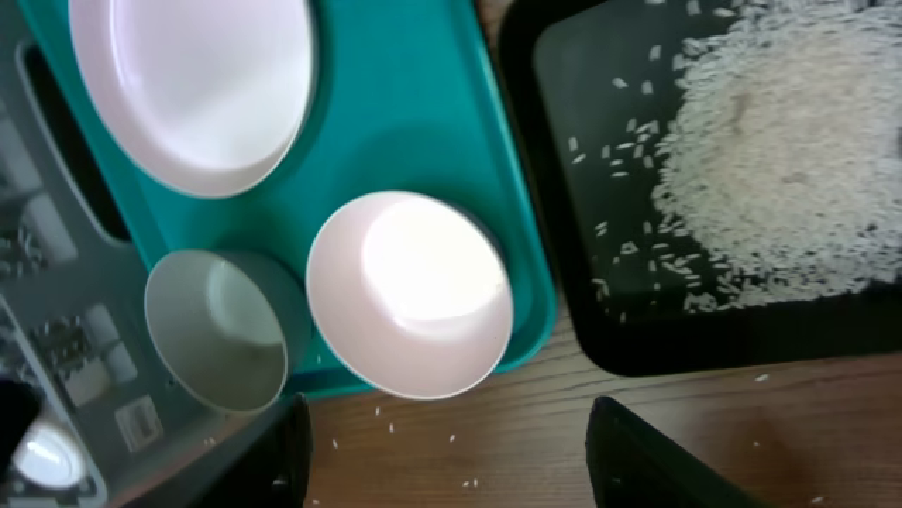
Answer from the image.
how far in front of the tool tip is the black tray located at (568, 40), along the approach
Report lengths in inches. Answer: 6.9 inches more.
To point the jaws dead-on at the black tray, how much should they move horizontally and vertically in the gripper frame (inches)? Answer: That's 2.3 inches right and 2.9 inches up.
